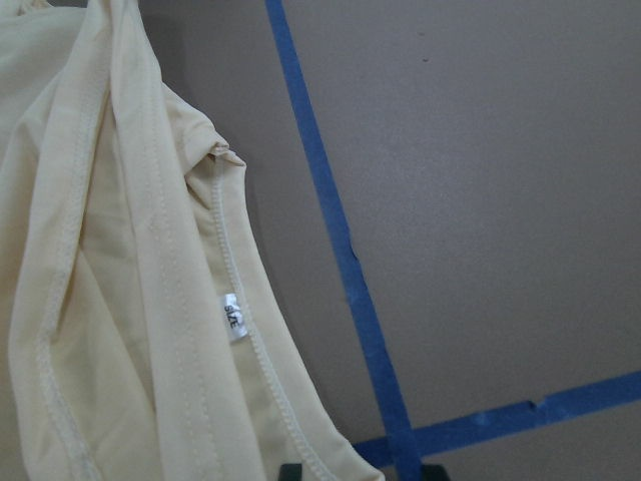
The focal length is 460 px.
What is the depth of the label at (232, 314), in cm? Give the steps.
Real size: about 2.0 cm
Opposite edges: (226, 294), (239, 338)
Size in the image = sqrt((239 - 226)^2 + (338 - 294)^2) = 46 px
Depth = focal length * real size / size in the image = 460 * 2.0 / 46 = 20.0 cm
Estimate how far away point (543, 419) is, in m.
0.175
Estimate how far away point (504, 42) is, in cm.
26.2
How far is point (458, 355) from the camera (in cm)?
18.7
